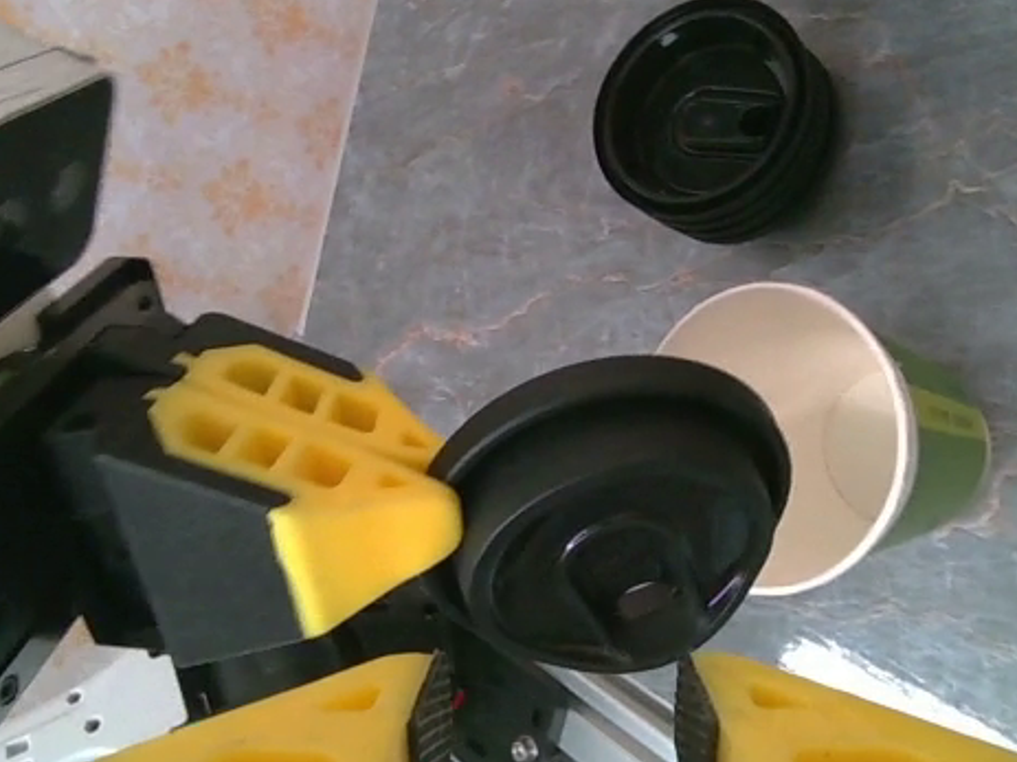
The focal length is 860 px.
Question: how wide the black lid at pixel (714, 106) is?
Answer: Around 0.094 m

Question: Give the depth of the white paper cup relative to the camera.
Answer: Around 0.214 m

